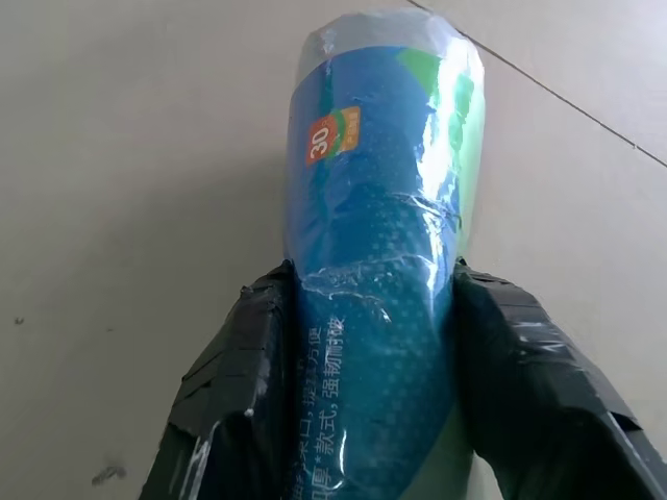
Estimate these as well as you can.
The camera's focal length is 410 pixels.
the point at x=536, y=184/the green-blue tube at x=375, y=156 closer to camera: green-blue tube at x=375, y=156
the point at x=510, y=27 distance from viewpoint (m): 0.185
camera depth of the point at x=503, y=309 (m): 0.069
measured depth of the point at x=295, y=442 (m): 0.071
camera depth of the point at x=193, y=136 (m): 0.142
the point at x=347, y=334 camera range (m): 0.072
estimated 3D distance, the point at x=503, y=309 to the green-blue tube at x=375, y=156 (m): 0.037
